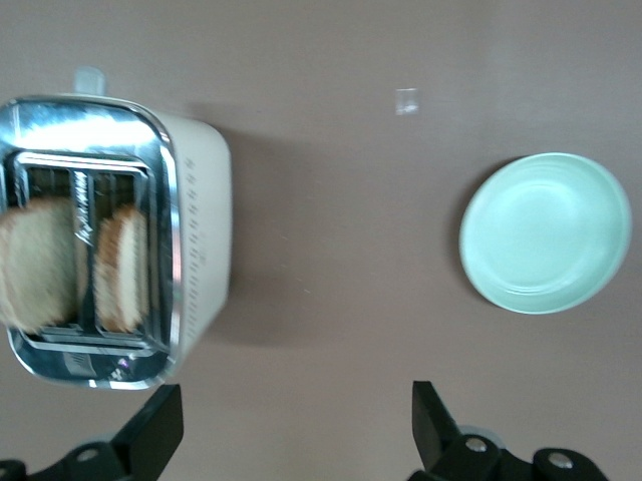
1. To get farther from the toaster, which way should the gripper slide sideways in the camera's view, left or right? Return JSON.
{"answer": "right"}
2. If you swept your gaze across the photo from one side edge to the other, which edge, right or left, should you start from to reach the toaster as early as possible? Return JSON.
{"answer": "left"}
